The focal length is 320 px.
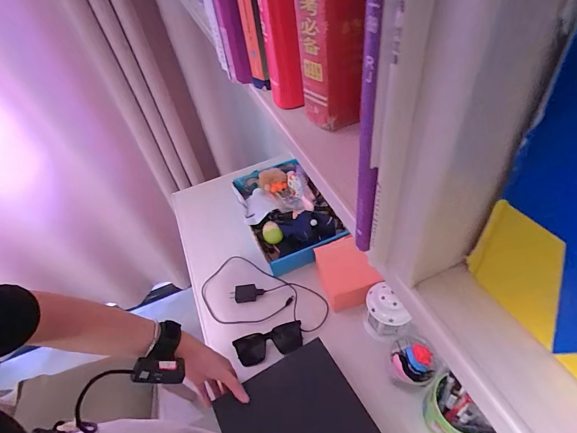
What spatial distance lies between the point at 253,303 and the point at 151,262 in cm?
74.6

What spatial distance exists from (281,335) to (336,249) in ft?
0.689

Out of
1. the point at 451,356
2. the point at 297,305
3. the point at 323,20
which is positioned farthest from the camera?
the point at 297,305

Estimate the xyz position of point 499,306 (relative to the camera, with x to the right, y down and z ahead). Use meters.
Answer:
(0.101, 0.043, 0.155)

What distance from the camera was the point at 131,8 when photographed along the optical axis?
0.804 m

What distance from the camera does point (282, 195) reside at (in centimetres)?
84.6

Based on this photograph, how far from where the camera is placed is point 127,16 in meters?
0.812

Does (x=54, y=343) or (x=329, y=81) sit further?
(x=54, y=343)

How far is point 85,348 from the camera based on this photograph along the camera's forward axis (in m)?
0.428

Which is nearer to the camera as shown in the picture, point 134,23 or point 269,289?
point 269,289

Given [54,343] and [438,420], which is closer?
[54,343]

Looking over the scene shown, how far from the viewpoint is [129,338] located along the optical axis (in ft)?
1.485

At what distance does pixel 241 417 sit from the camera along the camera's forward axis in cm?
51.8

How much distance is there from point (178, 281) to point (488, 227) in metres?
1.410

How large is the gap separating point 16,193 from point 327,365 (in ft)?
3.707

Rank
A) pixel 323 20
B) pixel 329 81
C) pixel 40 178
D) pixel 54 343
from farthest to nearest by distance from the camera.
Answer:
pixel 40 178 > pixel 54 343 > pixel 329 81 > pixel 323 20

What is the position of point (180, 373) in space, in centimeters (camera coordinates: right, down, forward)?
(-15.7, 22.8, 46.9)

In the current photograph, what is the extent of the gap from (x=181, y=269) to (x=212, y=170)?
17.05 inches

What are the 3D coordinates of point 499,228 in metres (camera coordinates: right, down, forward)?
(0.091, 0.005, 0.140)

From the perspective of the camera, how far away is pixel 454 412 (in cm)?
48.8

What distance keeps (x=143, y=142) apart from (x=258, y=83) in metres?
0.809

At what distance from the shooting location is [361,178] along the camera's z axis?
148 mm

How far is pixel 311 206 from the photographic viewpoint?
0.816m
